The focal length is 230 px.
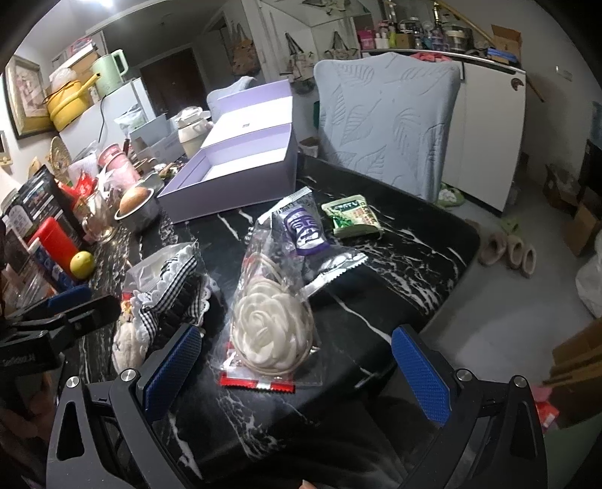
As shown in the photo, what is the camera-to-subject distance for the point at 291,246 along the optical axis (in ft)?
0.626

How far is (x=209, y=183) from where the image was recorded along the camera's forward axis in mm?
309

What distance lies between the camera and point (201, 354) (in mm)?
183

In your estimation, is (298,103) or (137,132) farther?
(298,103)

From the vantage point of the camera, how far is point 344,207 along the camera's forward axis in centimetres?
26.8

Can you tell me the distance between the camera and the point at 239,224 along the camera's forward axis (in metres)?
0.308

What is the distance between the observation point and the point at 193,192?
0.319 meters

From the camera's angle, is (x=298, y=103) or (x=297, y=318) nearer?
(x=297, y=318)

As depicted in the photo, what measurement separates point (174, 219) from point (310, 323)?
314 mm

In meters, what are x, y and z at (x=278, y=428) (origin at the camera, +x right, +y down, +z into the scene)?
(-0.013, 0.121, 0.131)

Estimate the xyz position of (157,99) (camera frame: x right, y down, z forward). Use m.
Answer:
(-2.203, -2.491, 2.551)

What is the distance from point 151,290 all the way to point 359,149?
57.9cm

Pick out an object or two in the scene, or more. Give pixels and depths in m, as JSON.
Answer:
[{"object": "green packet", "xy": [354, 220], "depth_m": 0.247}, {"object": "purple packet", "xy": [305, 230], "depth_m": 0.197}, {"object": "bagged white fabric flower", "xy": [269, 331], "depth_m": 0.154}, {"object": "pale blue cover", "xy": [388, 124], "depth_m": 0.473}, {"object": "open lilac box", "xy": [241, 177], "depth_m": 0.303}]

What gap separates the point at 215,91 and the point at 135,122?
0.381 metres

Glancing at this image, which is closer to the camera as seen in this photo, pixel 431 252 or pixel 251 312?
pixel 251 312

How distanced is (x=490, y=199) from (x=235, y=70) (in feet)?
8.407

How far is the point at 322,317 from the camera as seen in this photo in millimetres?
188

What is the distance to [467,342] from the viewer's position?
2.400 ft
